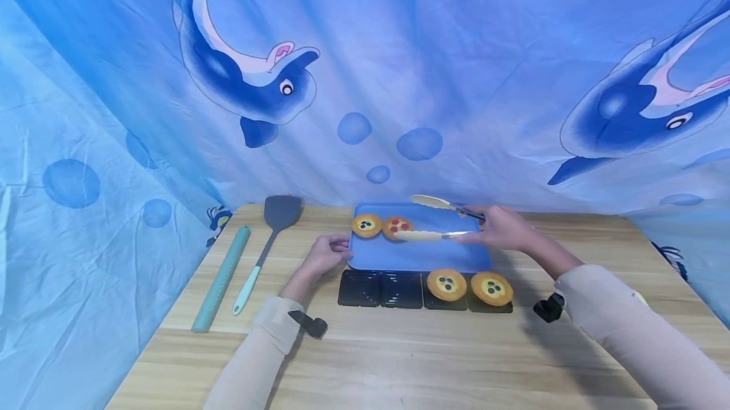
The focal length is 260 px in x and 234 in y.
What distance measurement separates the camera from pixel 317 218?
26.91 inches

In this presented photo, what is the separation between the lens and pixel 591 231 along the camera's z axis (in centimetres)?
60.9

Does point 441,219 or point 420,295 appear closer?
point 420,295

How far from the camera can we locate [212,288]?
0.518 metres

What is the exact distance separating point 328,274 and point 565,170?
503 millimetres

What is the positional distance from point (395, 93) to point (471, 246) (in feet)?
1.297

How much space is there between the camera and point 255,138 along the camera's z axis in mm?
542

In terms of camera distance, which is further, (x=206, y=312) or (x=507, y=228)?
(x=206, y=312)

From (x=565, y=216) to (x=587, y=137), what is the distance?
11.96 inches

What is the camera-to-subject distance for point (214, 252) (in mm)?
614

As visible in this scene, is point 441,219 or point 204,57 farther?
point 441,219

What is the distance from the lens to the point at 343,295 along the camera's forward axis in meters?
0.523

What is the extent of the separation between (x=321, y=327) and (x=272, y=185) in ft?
1.287

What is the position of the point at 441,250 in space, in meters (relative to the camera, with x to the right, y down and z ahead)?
(0.160, 0.115, 0.601)

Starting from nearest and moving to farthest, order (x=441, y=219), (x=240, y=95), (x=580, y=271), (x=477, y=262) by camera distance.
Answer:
(x=580, y=271), (x=240, y=95), (x=477, y=262), (x=441, y=219)

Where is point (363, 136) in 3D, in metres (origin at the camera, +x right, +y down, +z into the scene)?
(-0.015, -0.153, 0.533)

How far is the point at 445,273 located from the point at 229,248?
46.9cm

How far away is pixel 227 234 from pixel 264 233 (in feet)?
0.305

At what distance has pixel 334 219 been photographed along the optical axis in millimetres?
679

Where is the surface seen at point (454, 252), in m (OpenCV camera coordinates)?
(0.187, 0.121, 0.593)

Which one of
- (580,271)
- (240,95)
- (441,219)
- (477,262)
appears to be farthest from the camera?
(441,219)

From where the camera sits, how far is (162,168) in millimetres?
519

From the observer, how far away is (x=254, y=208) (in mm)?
721
